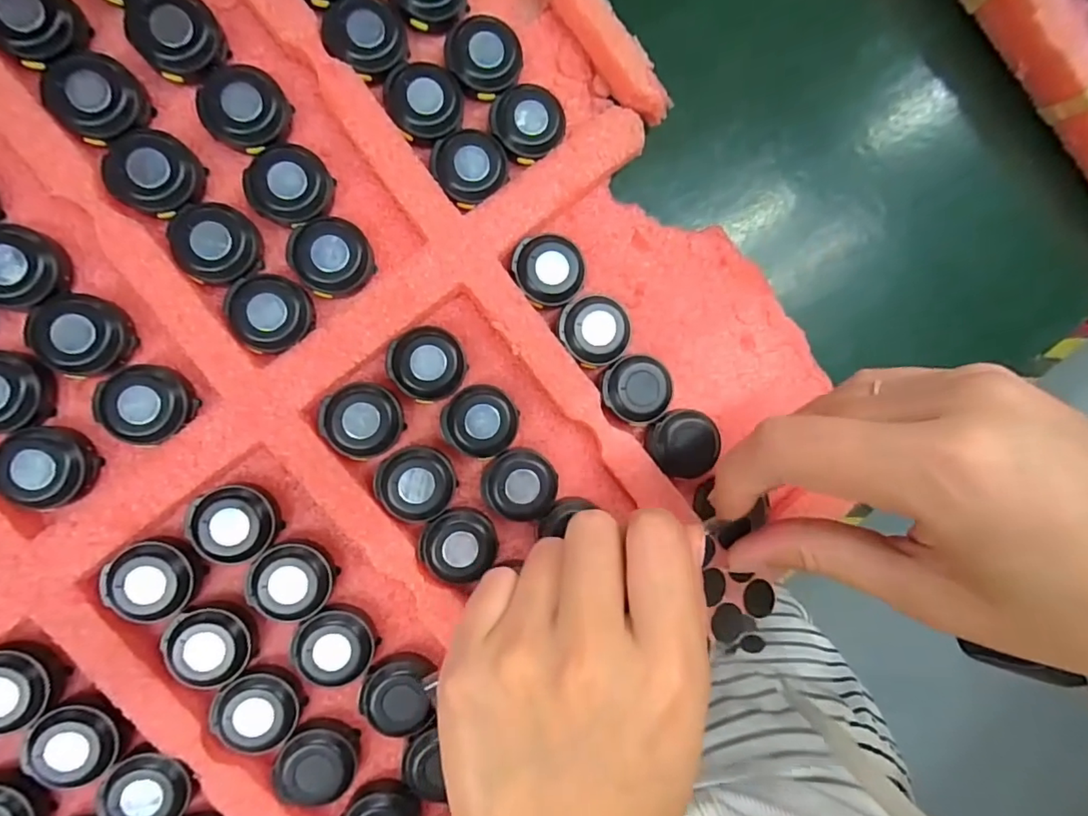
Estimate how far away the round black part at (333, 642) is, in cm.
21.4
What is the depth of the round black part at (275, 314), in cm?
20.9
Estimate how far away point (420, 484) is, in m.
0.215
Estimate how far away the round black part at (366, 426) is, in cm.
21.7
